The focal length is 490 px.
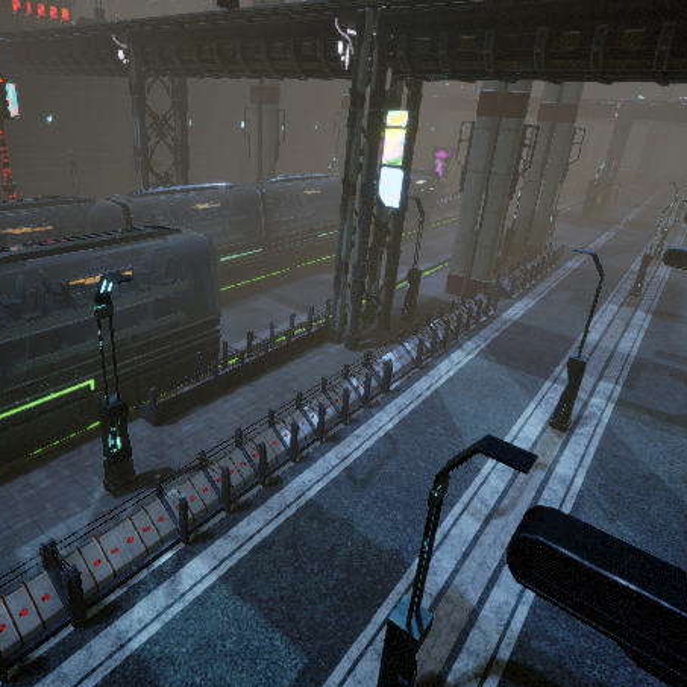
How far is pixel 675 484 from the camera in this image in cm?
1448

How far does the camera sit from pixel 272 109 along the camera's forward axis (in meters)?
30.0

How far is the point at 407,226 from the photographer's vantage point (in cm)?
4049

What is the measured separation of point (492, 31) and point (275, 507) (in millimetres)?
13570

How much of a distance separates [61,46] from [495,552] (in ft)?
101

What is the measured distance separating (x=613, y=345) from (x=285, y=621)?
1926 centimetres

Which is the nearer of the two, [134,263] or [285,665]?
[285,665]

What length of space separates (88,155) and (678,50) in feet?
116

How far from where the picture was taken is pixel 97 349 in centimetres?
1487

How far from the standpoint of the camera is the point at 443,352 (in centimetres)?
2046

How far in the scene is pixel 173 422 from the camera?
14400 mm

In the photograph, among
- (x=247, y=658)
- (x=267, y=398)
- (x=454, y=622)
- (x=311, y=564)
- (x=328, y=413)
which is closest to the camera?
(x=247, y=658)

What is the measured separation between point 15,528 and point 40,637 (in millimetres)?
2997

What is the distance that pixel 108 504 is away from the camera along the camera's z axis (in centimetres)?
1139

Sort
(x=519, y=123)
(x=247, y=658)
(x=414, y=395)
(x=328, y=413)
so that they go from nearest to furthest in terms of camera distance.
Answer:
(x=247, y=658) → (x=328, y=413) → (x=414, y=395) → (x=519, y=123)

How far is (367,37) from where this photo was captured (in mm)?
15259

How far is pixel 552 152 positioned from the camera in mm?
31433

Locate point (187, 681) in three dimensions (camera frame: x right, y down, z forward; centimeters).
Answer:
(-264, 557, 836)

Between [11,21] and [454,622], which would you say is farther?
[11,21]

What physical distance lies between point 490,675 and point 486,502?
14.1 feet

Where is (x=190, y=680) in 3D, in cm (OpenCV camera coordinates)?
(-260, 556, 839)

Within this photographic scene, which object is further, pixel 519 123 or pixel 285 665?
pixel 519 123

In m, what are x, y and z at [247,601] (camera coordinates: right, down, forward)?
(-1.91, 4.96, 9.76)
